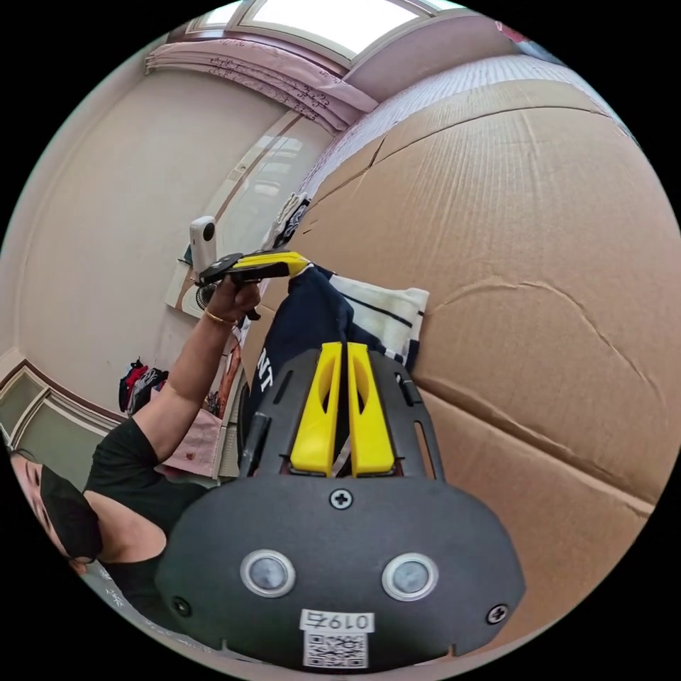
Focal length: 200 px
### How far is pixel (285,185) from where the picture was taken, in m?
3.73 m

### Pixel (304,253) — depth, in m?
1.59 m

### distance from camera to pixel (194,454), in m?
3.54 m

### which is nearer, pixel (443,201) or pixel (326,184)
pixel (443,201)

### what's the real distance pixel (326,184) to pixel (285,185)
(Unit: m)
2.78 m

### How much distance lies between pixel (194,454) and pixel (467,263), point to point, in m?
5.56 m

